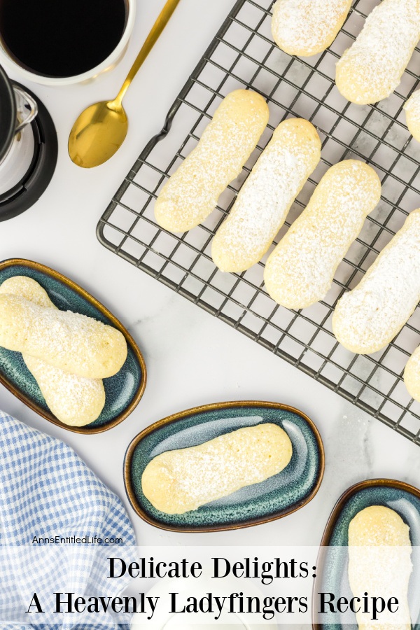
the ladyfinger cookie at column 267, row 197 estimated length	102mm
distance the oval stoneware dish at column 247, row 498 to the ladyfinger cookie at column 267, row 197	195mm
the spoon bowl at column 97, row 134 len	46mm
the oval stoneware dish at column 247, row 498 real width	81mm
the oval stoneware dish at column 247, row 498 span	128mm
